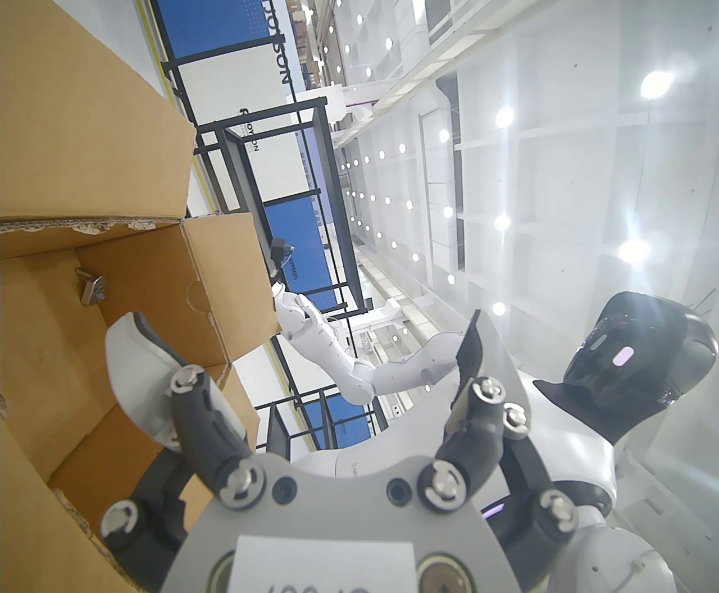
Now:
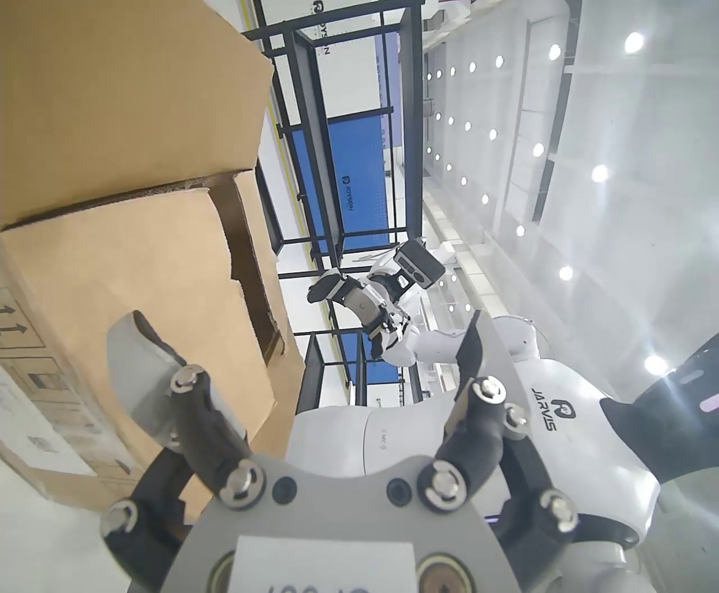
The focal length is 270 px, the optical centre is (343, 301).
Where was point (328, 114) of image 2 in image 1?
[263, 198]
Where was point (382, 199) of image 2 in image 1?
[324, 268]
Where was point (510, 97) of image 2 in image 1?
[416, 174]
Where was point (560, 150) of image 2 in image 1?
[466, 209]
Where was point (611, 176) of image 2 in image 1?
[511, 223]
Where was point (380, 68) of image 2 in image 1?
[305, 159]
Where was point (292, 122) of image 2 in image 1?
[231, 208]
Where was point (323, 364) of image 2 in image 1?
[289, 437]
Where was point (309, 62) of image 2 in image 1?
[241, 154]
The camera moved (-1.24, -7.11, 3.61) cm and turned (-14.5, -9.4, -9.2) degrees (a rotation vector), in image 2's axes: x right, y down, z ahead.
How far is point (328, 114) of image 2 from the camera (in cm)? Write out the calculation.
In image 1: (263, 198)
Lens distortion: small
Corrected for the turn = (263, 198) rotated by (14.5, 9.4, 9.2) degrees = (326, 105)
Disparity in y = 105 - 114 = -9 px, too small to triangulate
Depth by eye ~ 249.9 cm
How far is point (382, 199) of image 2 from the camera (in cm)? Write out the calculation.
In image 1: (324, 268)
Lens distortion: small
Corrected for the turn = (324, 268) rotated by (14.5, 9.4, 9.2) degrees = (380, 196)
Disparity in y = 196 - 199 = -3 px, too small to triangulate
Depth by eye ~ 299.0 cm
